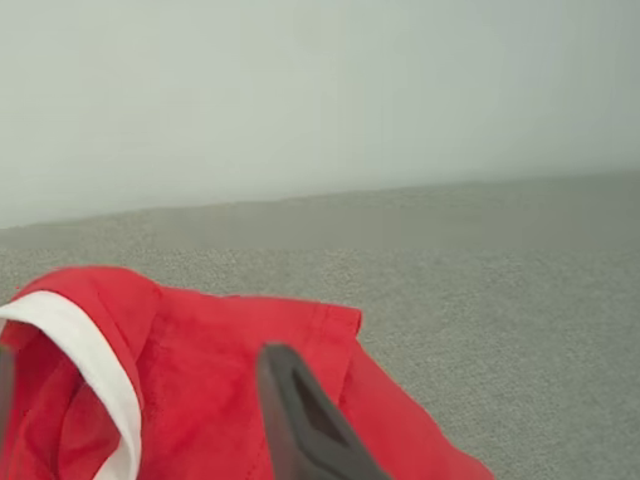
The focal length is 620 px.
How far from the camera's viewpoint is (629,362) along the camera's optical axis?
0.405m

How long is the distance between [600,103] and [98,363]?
0.577 m

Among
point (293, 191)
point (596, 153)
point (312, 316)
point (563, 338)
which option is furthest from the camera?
point (596, 153)

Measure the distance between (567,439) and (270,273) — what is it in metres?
0.183

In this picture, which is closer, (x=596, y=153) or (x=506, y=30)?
(x=506, y=30)

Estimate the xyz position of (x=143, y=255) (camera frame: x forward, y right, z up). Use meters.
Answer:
(0.380, -0.109, -0.008)

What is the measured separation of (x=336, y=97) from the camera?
522mm

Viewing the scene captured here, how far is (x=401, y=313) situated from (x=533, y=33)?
276 mm

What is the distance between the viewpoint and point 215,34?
1.494 ft

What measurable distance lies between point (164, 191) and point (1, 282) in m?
0.197

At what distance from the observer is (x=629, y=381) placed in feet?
1.285

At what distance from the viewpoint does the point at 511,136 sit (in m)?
0.609

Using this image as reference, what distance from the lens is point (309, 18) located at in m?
0.474

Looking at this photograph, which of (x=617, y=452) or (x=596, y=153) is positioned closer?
(x=617, y=452)

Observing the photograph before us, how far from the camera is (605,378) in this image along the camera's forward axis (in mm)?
388

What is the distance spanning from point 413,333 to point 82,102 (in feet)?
0.927

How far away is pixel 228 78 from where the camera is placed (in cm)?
47.9

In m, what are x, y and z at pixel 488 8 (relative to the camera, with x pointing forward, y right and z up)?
(0.520, 0.116, 0.164)

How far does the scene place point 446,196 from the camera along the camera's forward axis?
52.3 centimetres

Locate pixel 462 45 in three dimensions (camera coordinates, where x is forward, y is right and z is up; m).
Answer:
(0.533, 0.101, 0.143)

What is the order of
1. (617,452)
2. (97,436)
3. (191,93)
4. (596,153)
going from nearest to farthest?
(97,436) < (617,452) < (191,93) < (596,153)

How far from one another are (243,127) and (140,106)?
84 millimetres

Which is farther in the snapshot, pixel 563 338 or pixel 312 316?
pixel 563 338
